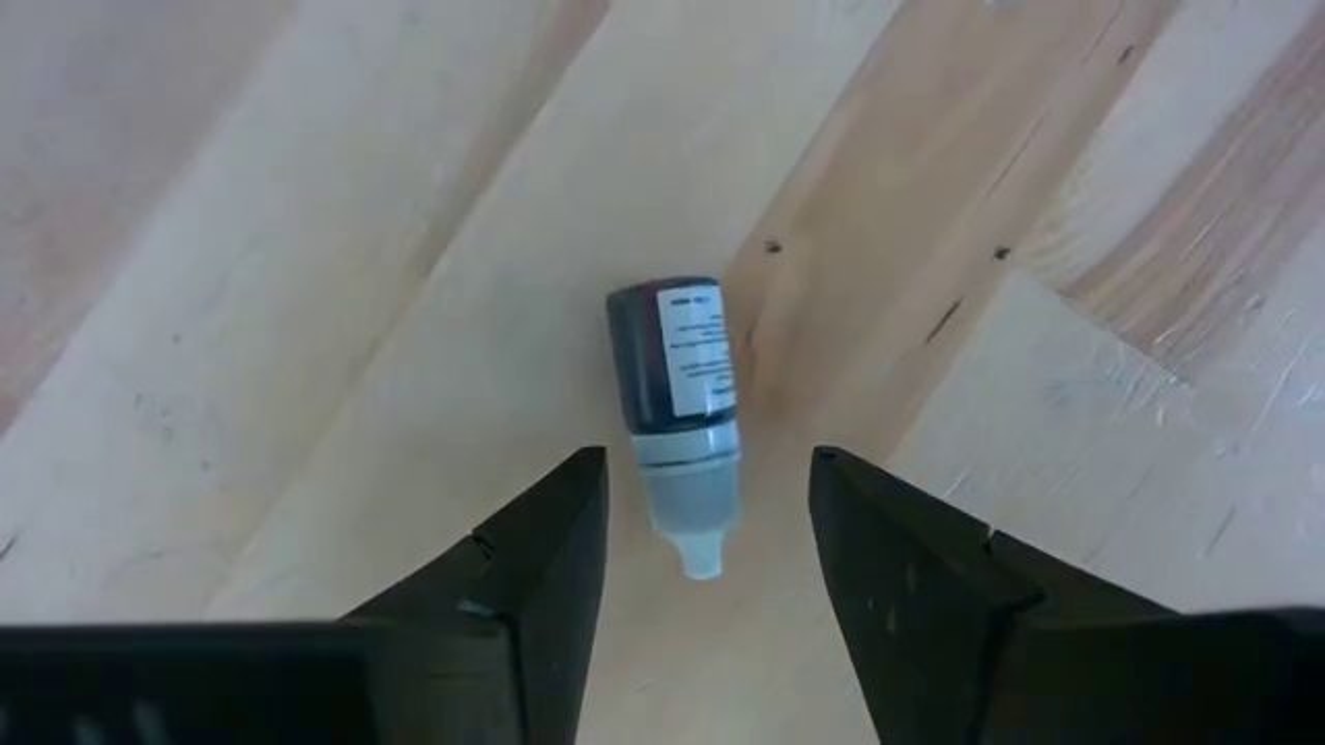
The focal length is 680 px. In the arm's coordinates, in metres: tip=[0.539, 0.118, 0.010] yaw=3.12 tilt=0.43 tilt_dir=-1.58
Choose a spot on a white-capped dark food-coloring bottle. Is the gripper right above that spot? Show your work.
White-capped dark food-coloring bottle: pixel (665, 313)
Spot straight below the gripper: (725, 485)
Error right in the image ≈ -0.010 m
Error up in the image ≈ 0.027 m
Image right, in the arm's axes = (cos(yaw), sin(yaw)) = (cos(3.12), sin(3.12)) = (-1.000, 0.022)
Image up, in the arm's axes = (-sin(yaw), cos(yaw)) = (-0.022, -1.000)
Move = error right · image right + error up · image up = -0.010 · (-1.000, 0.022) + 0.027 · (-0.022, -1.000) = (0.009, -0.027) m
Goal = tip + move = (0.539, 0.118) + (0.009, -0.027) = (0.548, 0.091) m
Length of the move = √(0.009² + (-0.027)²) = 0.028 m
Lined up (within 0.02 m)? 0.028 ≥ 0.02, so no
